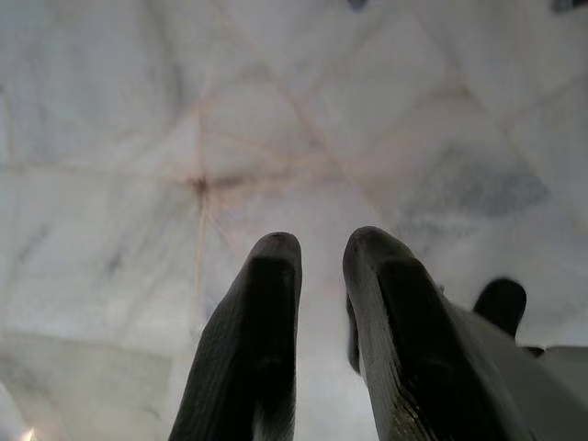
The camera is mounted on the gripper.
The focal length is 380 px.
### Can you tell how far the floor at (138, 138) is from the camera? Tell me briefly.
Roughly 70.8 cm.

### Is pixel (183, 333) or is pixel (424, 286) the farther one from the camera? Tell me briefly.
Pixel (183, 333), by depth.

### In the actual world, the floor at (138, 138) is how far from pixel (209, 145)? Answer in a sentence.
They're about 14.3 cm apart.

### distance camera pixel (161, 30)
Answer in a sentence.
I'd estimate 72.4 cm.

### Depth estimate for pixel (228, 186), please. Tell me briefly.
67.9 cm or so.

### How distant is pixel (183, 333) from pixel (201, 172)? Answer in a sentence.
My estimate is 29.6 cm.

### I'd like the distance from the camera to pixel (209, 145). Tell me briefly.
Depth: 68.5 cm.

